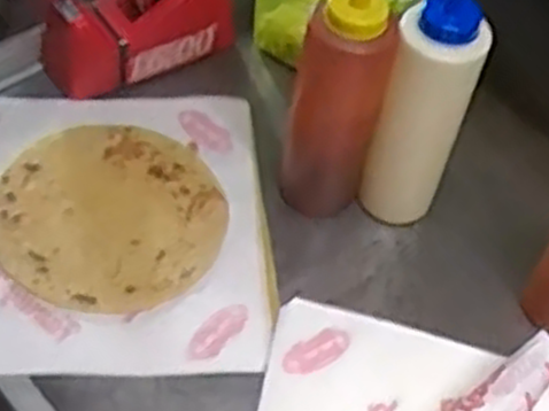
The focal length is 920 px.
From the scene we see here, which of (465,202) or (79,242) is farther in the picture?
(465,202)

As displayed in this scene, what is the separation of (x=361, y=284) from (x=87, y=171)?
0.756 ft

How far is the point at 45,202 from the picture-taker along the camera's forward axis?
706mm

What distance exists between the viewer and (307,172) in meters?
0.71

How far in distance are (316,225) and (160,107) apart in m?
0.17

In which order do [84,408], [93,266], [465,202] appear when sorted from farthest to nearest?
1. [465,202]
2. [93,266]
3. [84,408]

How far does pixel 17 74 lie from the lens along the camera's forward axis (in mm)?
785

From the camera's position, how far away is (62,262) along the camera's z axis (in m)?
0.68

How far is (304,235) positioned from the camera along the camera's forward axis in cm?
71.9

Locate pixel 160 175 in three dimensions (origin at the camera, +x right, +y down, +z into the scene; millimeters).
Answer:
(-91, -24, 731)

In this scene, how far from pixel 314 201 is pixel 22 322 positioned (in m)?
0.24

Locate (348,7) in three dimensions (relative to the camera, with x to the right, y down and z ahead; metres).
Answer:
(0.047, -0.126, 0.593)

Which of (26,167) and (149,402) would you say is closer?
(149,402)

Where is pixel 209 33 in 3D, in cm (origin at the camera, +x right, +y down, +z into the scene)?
(-5.7, -14.9, 80.6)

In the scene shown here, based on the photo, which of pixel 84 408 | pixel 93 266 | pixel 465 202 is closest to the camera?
pixel 84 408

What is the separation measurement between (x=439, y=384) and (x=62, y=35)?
15.98 inches

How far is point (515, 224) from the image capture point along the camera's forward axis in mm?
737

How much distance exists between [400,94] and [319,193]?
12.8 cm

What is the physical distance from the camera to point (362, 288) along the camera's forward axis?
2.296 feet

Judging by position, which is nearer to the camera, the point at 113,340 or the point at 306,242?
the point at 113,340

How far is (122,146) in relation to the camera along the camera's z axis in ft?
2.42

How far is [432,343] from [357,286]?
75 millimetres

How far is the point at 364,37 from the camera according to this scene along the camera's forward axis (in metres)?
0.59
